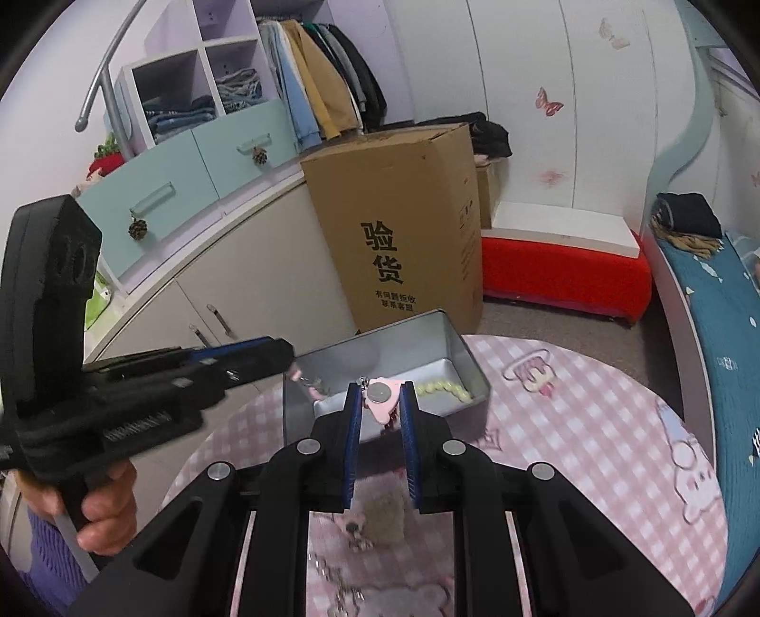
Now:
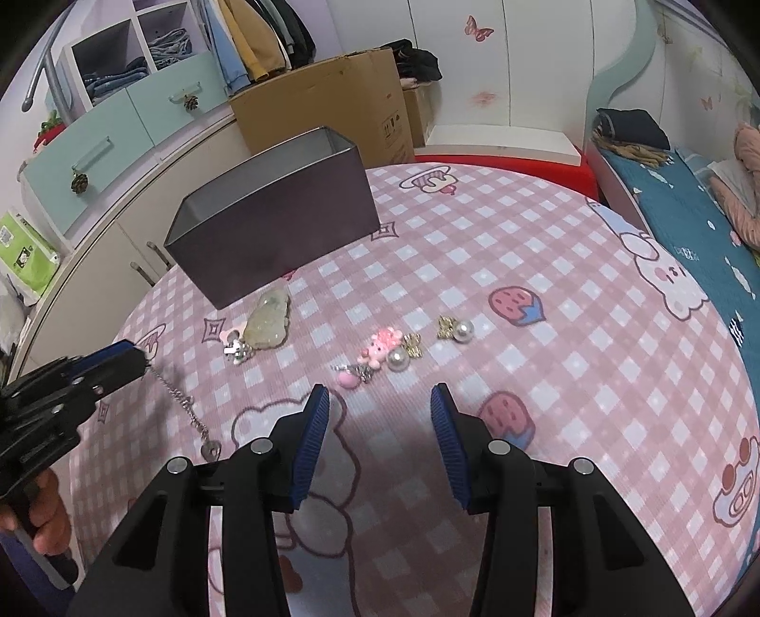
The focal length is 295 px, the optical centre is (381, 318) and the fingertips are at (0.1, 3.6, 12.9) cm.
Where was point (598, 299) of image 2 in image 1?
[637, 517]
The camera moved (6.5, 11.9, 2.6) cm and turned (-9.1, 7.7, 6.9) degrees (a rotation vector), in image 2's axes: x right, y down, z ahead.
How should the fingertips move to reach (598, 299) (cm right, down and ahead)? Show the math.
Same point in image 1: (637, 517)
Lens distortion: too large to triangulate
Estimated depth ≈ 13.8 cm
Right of the camera ≈ 12.8 cm
Down from the camera ≈ -1.1 cm
From the fingertips = (right, down, depth) - fingertips = (12.8, -1.1, 13.8) - (0.1, 3.6, 12.9) = (12.7, -4.7, 0.9) cm
Between the fingers? no
